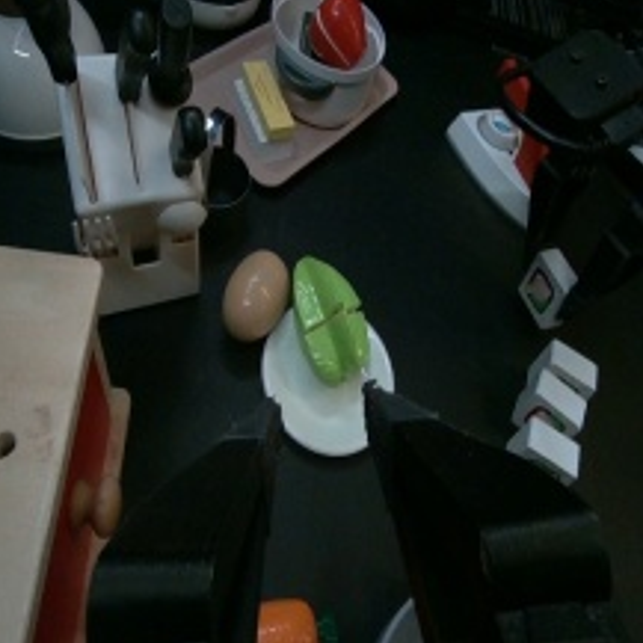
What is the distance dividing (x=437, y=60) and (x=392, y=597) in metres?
0.514

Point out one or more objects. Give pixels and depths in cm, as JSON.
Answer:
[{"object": "green slice", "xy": [330, 330], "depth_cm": 35.6}, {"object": "egg", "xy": [253, 294], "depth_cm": 35.3}]

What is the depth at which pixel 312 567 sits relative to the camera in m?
0.309

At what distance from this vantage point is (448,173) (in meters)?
0.524

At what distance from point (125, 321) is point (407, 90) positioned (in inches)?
15.69

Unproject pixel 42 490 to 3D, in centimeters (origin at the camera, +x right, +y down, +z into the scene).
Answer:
(-11.8, 5.4, 19.2)

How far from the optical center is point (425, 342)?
0.414m

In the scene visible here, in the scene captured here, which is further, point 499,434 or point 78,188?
point 499,434

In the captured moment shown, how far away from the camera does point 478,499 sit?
6.0 centimetres

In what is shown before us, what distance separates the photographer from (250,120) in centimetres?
47.6

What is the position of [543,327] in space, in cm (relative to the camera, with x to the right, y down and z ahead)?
(20.3, 0.4, 42.5)

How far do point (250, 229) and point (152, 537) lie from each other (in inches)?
14.98

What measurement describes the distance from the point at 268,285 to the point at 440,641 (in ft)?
0.986

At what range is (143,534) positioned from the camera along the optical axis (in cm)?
6.1

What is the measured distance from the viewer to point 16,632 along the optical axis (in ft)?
0.548

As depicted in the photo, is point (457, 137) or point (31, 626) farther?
point (457, 137)

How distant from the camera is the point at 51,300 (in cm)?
23.2

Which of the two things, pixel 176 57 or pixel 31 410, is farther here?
pixel 176 57
